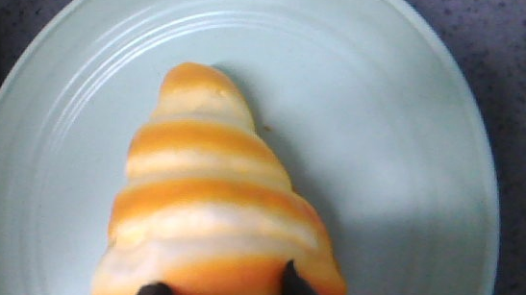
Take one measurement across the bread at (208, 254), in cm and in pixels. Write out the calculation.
True size ≈ 6.7 cm
Opposite edges: (109, 226), (344, 293)
Size in pixels = √((344 - 109)² + (293 - 226)²) = 244 px
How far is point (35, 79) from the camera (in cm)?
20.2
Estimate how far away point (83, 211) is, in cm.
20.7
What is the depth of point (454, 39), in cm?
16.6
